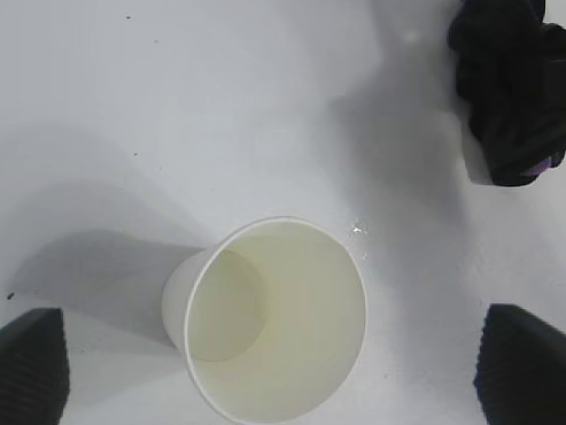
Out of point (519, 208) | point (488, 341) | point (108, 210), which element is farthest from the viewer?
point (519, 208)

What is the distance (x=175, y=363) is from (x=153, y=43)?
0.149 m

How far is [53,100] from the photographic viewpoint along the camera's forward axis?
257 millimetres

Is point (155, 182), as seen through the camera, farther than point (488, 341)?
Yes

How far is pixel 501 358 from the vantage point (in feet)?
0.374

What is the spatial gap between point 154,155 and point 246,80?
6.2cm

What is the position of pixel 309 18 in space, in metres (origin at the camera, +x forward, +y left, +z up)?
(0.315, -0.014, 0.103)

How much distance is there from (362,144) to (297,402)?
0.512ft

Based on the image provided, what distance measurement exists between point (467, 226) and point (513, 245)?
0.036 metres

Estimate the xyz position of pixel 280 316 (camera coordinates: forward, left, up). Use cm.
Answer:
(27.4, 0.1, -4.8)

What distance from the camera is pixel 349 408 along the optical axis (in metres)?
0.304

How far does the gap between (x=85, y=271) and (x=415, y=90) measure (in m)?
0.205

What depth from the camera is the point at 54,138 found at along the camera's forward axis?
256 millimetres

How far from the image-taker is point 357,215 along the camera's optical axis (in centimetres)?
31.7

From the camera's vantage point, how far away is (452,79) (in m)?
0.353

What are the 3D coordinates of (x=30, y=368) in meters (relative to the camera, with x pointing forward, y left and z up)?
(0.106, 0.045, -0.028)

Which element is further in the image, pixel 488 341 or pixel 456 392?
pixel 456 392

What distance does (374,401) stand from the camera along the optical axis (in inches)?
12.24

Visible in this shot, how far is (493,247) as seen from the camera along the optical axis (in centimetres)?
35.4

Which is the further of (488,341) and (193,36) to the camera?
(193,36)

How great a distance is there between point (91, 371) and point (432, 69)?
24.5 centimetres

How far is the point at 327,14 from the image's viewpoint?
320 millimetres

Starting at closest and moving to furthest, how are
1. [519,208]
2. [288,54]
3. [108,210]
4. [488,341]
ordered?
1. [488,341]
2. [108,210]
3. [288,54]
4. [519,208]
